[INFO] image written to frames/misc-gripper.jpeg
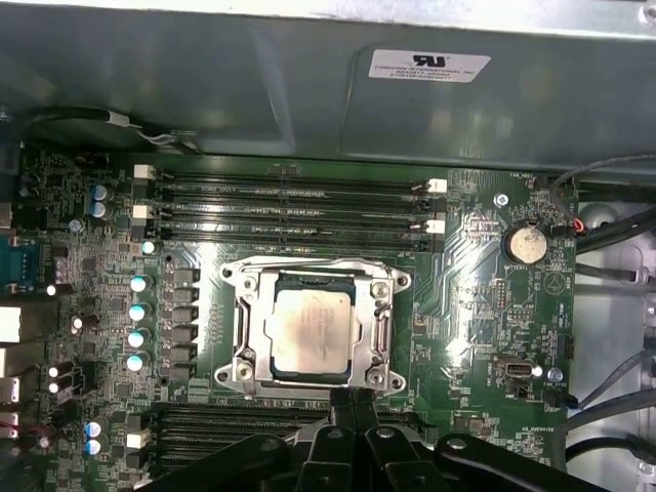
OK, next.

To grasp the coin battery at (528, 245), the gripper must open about 2.4 centimetres.
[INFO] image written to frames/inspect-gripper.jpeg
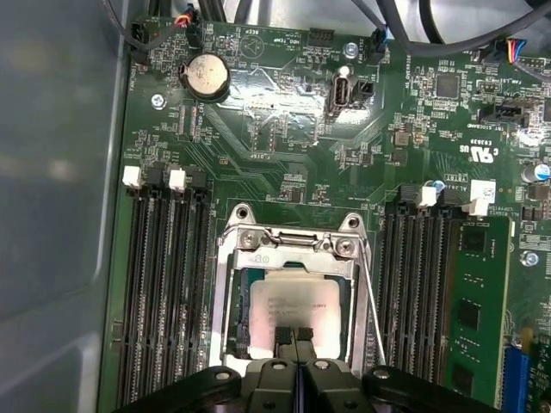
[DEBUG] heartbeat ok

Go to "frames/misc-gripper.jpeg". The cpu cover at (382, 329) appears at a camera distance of 21.4 centimetres.
